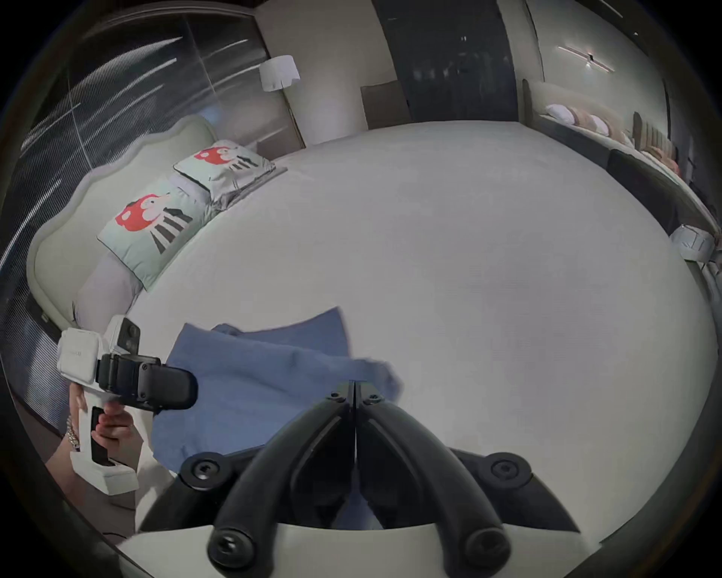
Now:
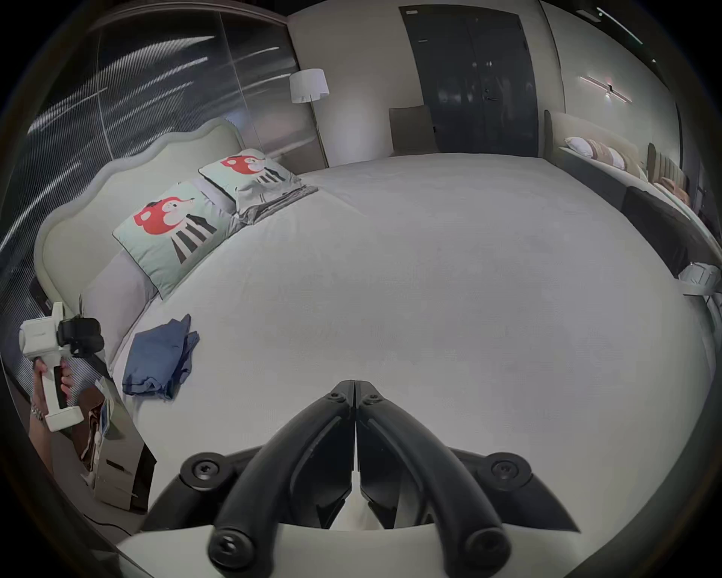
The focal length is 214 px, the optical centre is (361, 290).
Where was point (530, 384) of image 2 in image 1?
[479, 316]
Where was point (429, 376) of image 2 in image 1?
[364, 312]
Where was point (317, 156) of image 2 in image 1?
[293, 139]
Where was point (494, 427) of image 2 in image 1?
[435, 363]
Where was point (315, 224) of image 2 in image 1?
[280, 198]
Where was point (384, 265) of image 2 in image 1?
[334, 221]
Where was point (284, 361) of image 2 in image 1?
[239, 316]
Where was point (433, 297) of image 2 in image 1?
[375, 242]
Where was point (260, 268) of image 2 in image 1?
[228, 244]
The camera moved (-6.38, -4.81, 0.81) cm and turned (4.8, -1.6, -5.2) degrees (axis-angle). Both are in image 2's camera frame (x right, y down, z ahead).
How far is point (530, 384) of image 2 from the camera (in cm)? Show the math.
In image 1: (479, 316)
Lens distortion: too large to triangulate
Estimated depth: about 15.9 cm
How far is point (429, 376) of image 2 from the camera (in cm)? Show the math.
In image 1: (364, 312)
Lens distortion: too large to triangulate
Estimated depth: about 20.1 cm
